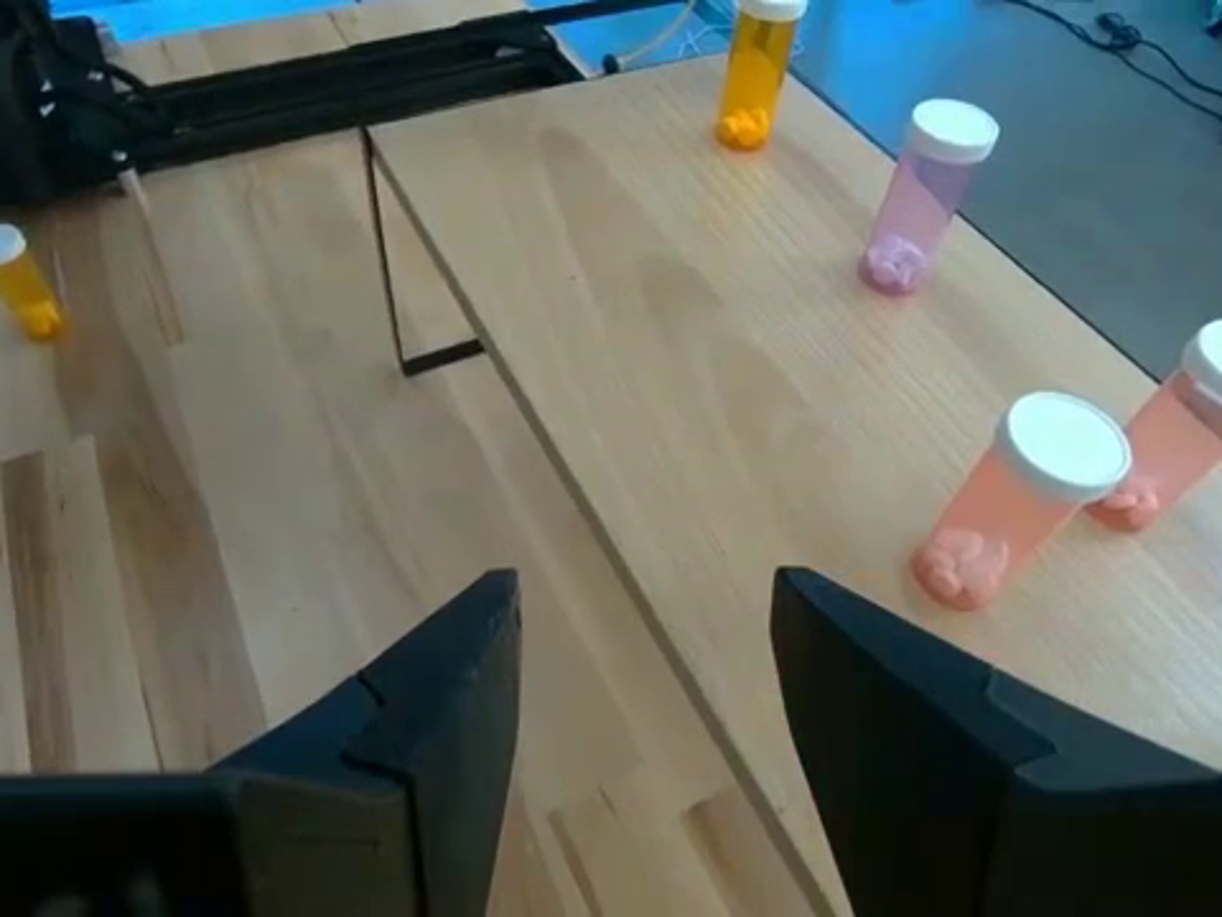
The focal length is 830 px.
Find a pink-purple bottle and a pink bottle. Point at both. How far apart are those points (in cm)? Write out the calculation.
Pink-purple bottle: at (953, 126), depth ≈ 25.1 cm
Pink bottle: at (1055, 462), depth ≈ 17.3 cm
Gap in the image plane ≈ 10.3 cm
Depth gap = 25.1 - 17.3 = 7.8 cm
Total distance = sqrt(gap in the image plane^2 + depth gap^2) = sqrt(10.3^2 + 7.8^2) = 12.9 cm
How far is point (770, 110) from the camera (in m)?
0.338
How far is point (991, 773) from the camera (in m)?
0.059
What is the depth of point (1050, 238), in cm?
192.0
